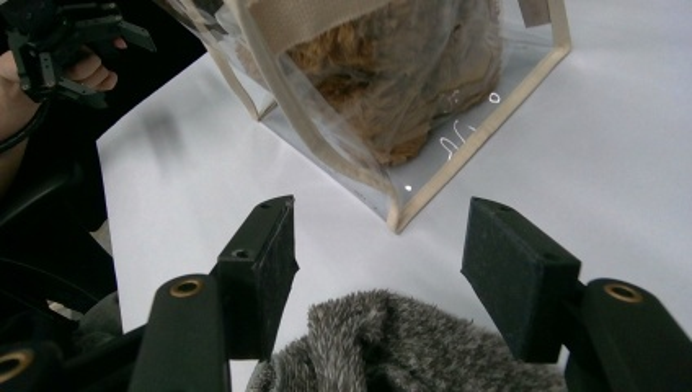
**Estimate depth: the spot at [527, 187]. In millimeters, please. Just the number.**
223

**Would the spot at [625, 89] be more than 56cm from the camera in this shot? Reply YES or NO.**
NO

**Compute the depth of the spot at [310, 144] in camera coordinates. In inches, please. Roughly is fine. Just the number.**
8

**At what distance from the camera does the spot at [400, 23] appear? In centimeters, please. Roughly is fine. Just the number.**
19

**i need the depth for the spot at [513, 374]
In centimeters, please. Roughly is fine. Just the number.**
17

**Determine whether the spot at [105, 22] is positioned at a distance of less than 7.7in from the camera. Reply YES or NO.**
NO

